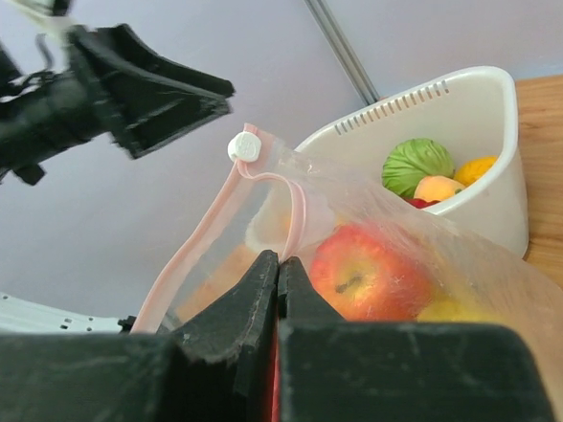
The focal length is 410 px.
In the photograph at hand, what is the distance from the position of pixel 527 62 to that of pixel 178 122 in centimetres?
67.4

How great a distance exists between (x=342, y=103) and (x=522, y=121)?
488 millimetres

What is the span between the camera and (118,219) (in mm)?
814

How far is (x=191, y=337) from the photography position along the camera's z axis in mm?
74

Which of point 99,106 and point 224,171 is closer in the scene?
point 99,106

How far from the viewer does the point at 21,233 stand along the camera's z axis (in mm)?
738

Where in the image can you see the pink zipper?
[191,238]

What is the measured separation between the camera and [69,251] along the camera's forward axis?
0.780 metres

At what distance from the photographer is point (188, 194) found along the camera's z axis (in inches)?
34.46

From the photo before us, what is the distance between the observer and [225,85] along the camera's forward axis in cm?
41.3

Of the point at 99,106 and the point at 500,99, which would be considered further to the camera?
the point at 500,99

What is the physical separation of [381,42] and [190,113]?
29.03 inches

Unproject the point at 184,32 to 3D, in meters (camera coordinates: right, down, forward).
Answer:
(-0.194, -0.359, 0.829)

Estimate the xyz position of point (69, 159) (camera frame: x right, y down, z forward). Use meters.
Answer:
(-0.386, -0.094, 0.759)

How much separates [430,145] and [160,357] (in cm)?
57.4

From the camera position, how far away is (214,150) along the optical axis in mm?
891

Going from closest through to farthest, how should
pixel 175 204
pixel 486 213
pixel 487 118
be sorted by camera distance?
pixel 486 213 → pixel 487 118 → pixel 175 204

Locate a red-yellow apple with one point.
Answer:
(369, 271)

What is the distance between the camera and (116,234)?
0.816 meters
